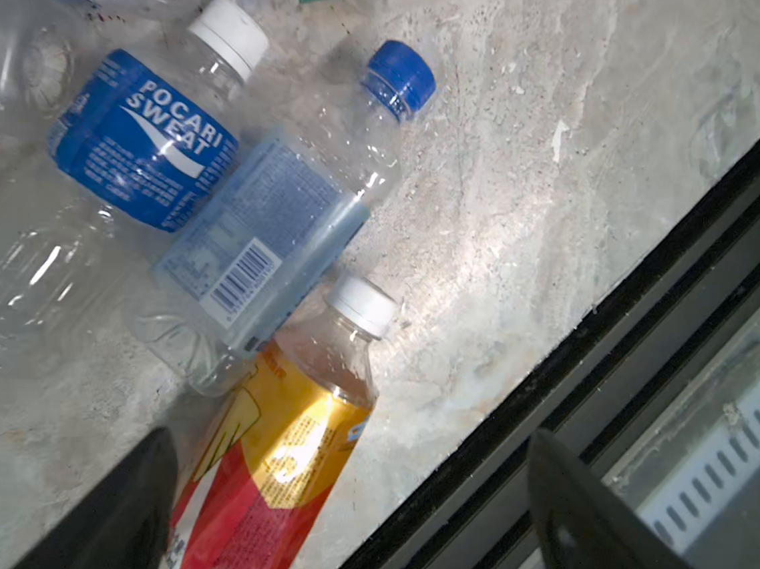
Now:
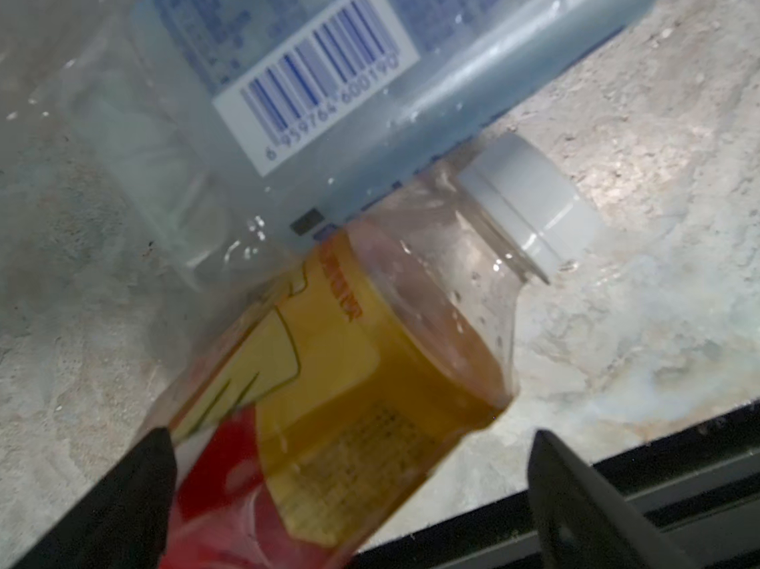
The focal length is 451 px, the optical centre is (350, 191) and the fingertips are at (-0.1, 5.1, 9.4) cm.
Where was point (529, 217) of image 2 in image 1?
[357, 309]
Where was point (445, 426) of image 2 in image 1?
[339, 420]
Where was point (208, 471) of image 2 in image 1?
[219, 485]
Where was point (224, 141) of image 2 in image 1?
[207, 319]
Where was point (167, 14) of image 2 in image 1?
[172, 272]
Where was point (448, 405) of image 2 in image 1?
[338, 408]
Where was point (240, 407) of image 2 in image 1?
[232, 444]
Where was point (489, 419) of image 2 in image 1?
[366, 414]
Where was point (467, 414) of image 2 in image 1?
[351, 413]
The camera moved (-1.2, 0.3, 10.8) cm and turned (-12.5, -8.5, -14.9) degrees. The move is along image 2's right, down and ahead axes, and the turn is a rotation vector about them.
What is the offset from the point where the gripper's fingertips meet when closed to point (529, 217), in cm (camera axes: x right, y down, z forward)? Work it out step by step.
Same point in image 1: (357, 309)
Lens distortion: small
Corrected for the turn = (357, 309) rotated by (12.5, 8.5, 14.9) degrees = (405, 216)
Shift in x = 405 - 529 = -124 px
Pixels from centre = 405 - 350 = 55 px
Depth = (focal length × move right - pixels from centre × move ahead) / shift = (451 × (-1.2) - 55 × 10.8) / (-124) = (-541.2 - 594) / (-124) = -1135.2 / (-124) = 9.2 cm
Right of the camera = (x - centre x) × depth / focal length = (529 - 350) × 9.2 / 451 = 3.7 cm
Down from the camera = (y - centre y) × depth / focal length = (217 - 191) × 9.2 / 451 = 0.5 cm
Offset = (right, down, depth) - fingertips = (3.7, 0.5, 9.2) - (-0.1, 5.1, 9.4) = (3.8, -4.6, -0.2) cm
Is that point where the fingertips would close? no
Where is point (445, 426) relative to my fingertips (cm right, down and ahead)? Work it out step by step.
Same point in image 1: (339, 420)
Lens distortion: small, but non-square pixels can throw off triangulation
Depth by eye ≈ 8.6 cm
Right of the camera ≈ 1.8 cm
Down from the camera ≈ 4.2 cm
Offset = (right, down, depth) - fingertips = (1.8, 4.2, 8.6) - (-0.1, 5.1, 9.4) = (1.9, -0.9, -0.8) cm
Is that point where the fingertips would close? maybe
